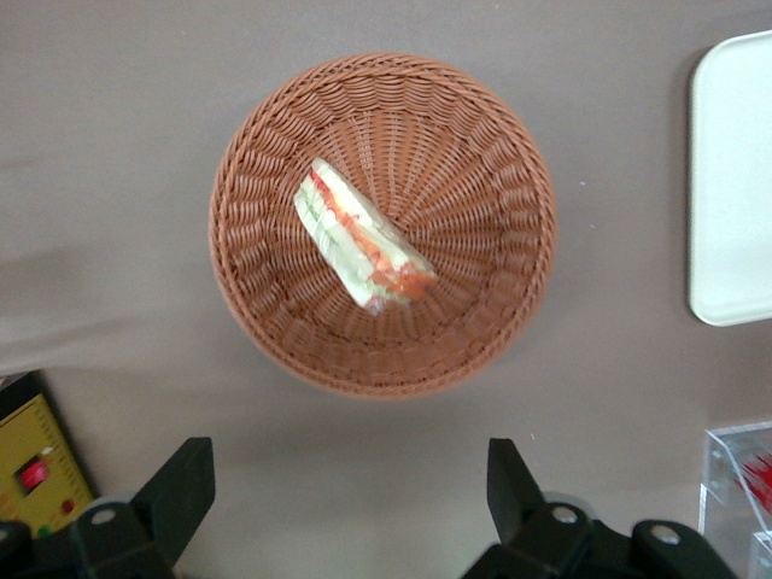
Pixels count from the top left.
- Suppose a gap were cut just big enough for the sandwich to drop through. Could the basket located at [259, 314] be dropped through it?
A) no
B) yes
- A
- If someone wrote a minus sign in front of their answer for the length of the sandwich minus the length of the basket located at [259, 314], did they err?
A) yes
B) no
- B
